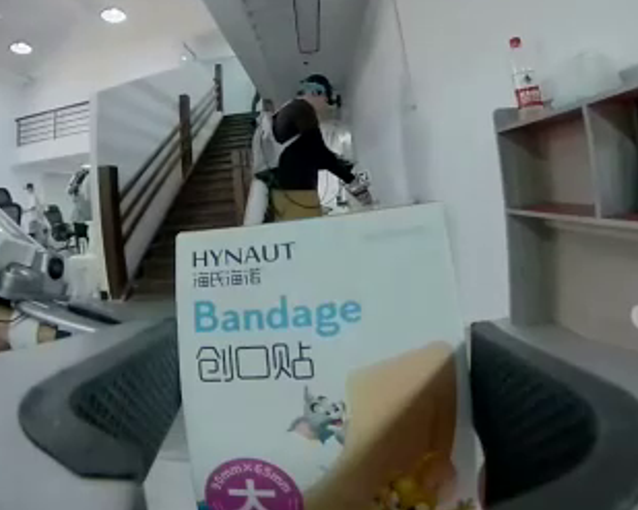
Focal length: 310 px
Operator: Quick one: depth of the bandage box near (316, 399)? I need it in cm. Digits only.
Robot: 8
Operator: Quick one: depth of point (490, 190)? I need it in cm. Digits only.
Robot: 104
Operator: Quick one: depth of point (54, 137)? I need it in cm. Digits only.
Robot: 405
Operator: Quick one: depth of point (473, 87)? I need it in cm. Digits only.
Robot: 98
Operator: Quick one: depth of point (184, 32)? I need it in cm. Digits only.
Robot: 400
